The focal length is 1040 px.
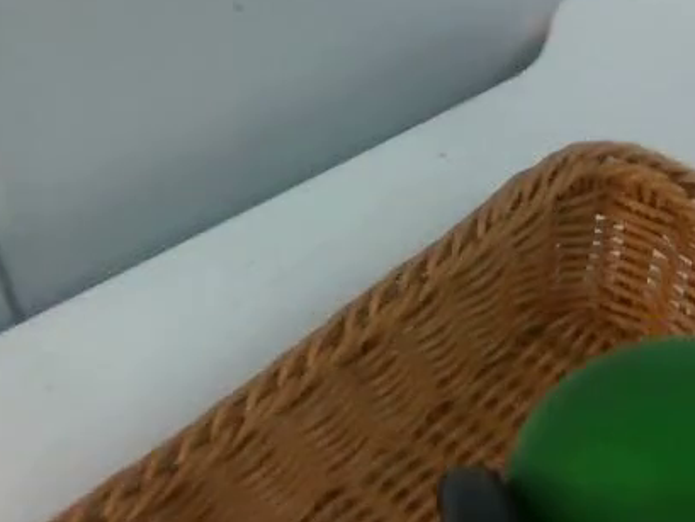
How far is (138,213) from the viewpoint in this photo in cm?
46.8

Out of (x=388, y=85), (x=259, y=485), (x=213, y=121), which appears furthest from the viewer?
(x=388, y=85)

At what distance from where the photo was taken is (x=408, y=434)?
0.357 metres

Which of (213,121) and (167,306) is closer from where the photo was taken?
(167,306)

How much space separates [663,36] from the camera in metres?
0.503

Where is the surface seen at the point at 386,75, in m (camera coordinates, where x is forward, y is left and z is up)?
(0.501, -0.019, 0.089)

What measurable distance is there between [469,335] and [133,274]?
132 millimetres

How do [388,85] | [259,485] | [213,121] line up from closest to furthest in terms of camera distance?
[259,485], [213,121], [388,85]

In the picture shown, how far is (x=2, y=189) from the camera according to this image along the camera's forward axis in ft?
1.346

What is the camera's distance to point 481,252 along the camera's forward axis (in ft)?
1.189

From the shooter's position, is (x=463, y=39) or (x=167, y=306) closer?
(x=167, y=306)

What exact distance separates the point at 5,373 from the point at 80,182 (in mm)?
96

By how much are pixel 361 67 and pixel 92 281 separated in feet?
0.522

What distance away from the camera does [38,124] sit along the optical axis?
394 mm

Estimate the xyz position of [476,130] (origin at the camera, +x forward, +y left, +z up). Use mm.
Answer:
(460, -57, 57)

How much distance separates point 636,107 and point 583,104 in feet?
0.076

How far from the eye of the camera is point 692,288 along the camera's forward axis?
0.371m

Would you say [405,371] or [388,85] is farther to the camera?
[388,85]

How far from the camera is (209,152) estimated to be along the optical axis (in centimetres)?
46.6

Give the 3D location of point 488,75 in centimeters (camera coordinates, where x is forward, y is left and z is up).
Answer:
(55.5, -7.4, 9.8)

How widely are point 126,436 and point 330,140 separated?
0.207 meters

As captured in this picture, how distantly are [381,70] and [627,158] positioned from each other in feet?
0.514

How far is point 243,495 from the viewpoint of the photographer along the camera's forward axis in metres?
0.334
